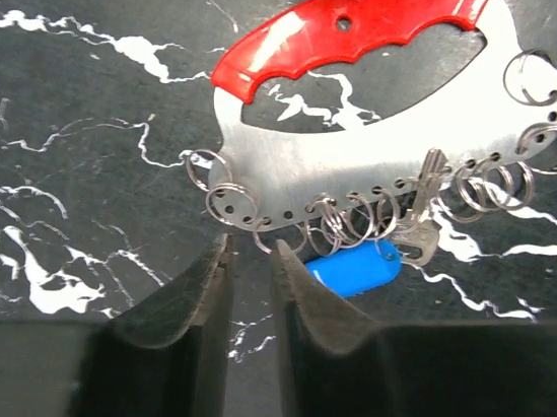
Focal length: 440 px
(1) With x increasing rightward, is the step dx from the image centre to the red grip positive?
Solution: Yes.
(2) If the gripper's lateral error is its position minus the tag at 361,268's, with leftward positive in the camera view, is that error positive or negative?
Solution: Positive.
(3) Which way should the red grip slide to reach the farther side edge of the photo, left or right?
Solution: Left.
